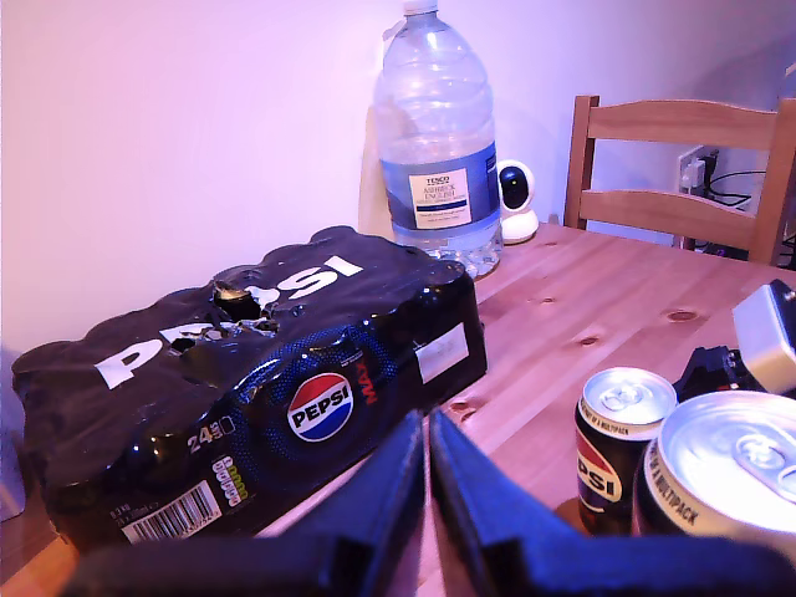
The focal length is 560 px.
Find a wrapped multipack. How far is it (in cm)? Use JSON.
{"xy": [248, 386], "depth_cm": 42.7}
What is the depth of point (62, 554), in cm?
46.8
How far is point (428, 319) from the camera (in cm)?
51.3
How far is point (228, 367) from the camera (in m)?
0.447
